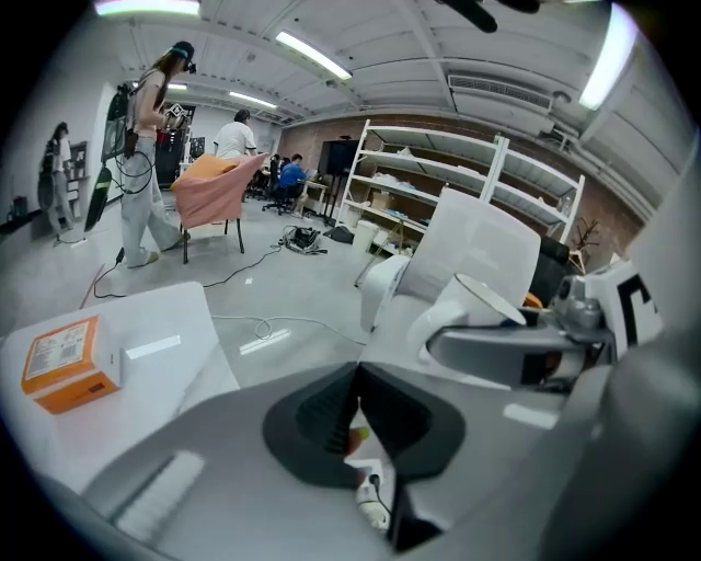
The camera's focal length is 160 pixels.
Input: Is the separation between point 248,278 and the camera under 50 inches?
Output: Yes.
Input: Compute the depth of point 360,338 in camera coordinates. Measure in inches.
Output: Around 35.3 inches.
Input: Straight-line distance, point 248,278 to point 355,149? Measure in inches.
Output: Around 111.8 inches.
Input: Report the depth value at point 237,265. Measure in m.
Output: Around 1.107 metres.
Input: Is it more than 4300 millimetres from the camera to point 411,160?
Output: No.
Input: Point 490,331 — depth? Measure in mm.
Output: Around 80 millimetres.
